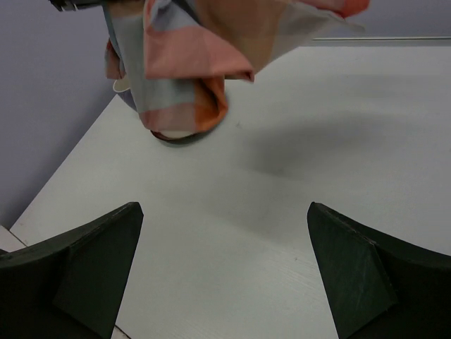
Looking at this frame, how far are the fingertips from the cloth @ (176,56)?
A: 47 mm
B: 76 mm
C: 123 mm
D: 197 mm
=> D: 197 mm
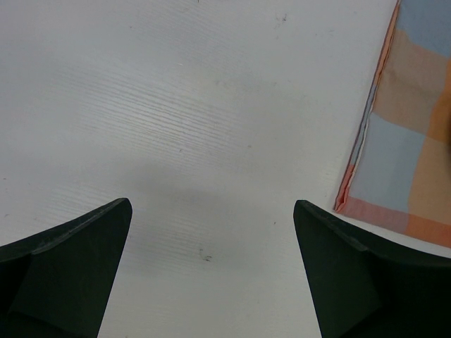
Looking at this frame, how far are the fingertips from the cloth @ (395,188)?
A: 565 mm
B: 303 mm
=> B: 303 mm
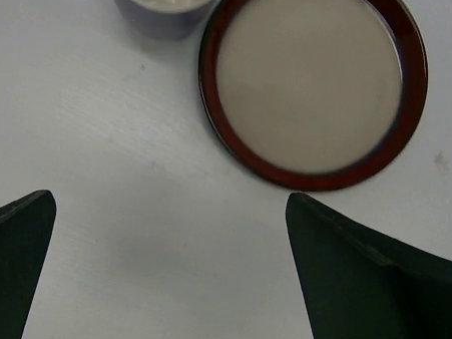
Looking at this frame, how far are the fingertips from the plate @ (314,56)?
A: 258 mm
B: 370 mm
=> A: 258 mm
